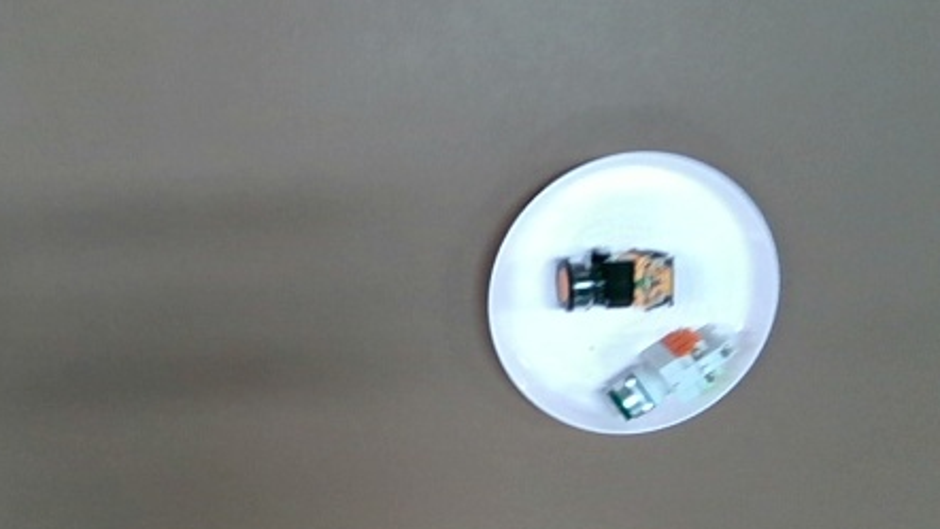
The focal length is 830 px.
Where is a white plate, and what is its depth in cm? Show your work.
Pixel: (630, 200)
Endpoints: (528, 398), (739, 188)
Size in pixels = √((739 − 528)² + (398 − 188)²) = 298 px
Physical size ≈ 18.8 cm
Distance from the camera = focal length × physical size ÷ size in pixels = 830 × 18.8 ÷ 298 = 52.4 cm
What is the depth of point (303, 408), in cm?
56.6
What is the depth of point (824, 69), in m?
0.50
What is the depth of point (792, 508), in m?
0.58
